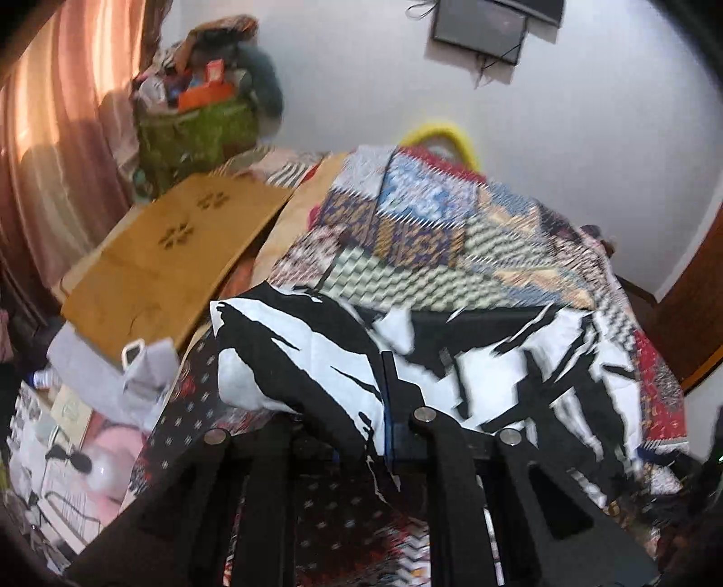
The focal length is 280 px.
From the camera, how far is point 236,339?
10.0cm

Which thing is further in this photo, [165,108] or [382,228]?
[165,108]

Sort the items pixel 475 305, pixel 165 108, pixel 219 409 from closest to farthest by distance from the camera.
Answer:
1. pixel 219 409
2. pixel 475 305
3. pixel 165 108

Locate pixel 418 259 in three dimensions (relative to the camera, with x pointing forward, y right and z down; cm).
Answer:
(47.4, 9.6, -5.4)

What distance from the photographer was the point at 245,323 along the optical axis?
0.11 metres

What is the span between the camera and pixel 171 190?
55.7 cm

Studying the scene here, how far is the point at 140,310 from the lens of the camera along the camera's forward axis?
333 millimetres

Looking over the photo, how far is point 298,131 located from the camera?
52.12 inches

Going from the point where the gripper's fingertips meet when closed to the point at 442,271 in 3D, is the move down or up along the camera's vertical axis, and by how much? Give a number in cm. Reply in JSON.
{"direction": "up", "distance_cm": 6.6}

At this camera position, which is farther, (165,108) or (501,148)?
(501,148)

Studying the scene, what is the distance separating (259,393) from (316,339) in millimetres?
34

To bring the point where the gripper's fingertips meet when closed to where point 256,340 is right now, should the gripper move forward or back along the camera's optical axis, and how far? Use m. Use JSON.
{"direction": "back", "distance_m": 0.030}

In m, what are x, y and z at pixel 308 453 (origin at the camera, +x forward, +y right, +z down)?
(0.071, -0.016, 0.048)

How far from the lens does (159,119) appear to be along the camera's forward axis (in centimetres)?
87.1

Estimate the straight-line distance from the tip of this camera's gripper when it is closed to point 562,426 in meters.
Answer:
0.22

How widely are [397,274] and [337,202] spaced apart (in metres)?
0.18

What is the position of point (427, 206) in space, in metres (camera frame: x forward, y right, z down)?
(0.529, 0.129, -0.169)

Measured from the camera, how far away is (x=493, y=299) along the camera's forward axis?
358 mm

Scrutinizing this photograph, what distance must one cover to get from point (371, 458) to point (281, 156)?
90.0 centimetres

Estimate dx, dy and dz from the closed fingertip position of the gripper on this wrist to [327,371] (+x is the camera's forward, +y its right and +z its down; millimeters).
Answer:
(-30, -13, -5)

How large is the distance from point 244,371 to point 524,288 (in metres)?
0.43

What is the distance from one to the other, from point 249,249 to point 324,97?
3.764 ft

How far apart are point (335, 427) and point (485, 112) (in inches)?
57.01

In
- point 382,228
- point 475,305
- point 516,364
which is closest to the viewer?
point 516,364

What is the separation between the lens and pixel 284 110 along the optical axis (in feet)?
4.08

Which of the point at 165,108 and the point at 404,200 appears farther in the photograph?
the point at 165,108

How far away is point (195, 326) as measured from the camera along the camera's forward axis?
0.35 m
